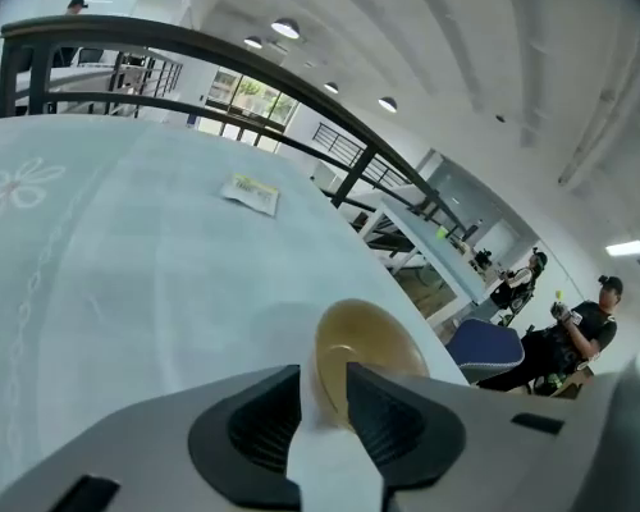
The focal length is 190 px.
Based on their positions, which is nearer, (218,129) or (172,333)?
(172,333)

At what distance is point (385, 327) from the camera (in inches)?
6.40

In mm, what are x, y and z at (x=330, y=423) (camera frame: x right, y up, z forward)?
(8, -130, 119)

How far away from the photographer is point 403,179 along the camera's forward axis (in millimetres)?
5090

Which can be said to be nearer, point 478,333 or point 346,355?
point 346,355

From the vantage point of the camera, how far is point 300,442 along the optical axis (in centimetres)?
9.9

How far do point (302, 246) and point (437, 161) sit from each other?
20.362ft

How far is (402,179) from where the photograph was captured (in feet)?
16.75

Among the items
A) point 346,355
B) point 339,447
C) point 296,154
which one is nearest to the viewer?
point 339,447

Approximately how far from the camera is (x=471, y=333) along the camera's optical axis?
0.67m

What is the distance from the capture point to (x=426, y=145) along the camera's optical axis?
4510mm

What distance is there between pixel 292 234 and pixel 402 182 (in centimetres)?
580.8

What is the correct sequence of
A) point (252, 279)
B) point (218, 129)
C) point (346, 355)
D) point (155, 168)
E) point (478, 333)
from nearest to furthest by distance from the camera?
1. point (346, 355)
2. point (252, 279)
3. point (155, 168)
4. point (478, 333)
5. point (218, 129)

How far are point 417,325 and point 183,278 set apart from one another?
0.33 m

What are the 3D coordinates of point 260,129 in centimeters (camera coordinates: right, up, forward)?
(-22.5, 48.1, 65.6)

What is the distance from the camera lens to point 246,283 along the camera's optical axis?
0.18m

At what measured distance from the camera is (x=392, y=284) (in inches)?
13.35

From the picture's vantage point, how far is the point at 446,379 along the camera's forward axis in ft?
0.73

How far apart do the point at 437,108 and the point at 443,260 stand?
5735mm

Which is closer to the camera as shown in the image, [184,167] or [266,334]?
[266,334]

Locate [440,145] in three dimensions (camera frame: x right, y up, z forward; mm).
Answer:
(3122, 2958, 4227)

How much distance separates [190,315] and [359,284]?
21.9 cm

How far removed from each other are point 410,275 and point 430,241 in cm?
167.4
